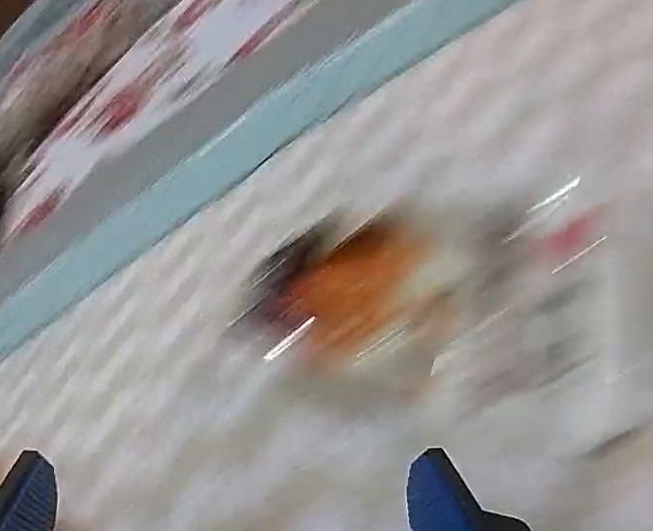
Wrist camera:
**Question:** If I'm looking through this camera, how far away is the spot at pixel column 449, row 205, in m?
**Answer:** Looks like 0.215 metres.

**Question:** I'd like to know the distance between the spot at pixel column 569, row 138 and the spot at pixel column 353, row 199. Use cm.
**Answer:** Looks like 9.3 centimetres.

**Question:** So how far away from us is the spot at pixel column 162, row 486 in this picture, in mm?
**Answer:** Approximately 198 millimetres.

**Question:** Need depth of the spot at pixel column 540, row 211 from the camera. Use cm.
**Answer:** Somewhere near 18.8 centimetres.

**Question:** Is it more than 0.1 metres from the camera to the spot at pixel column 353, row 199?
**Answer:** yes

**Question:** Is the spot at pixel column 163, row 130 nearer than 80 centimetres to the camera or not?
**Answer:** yes

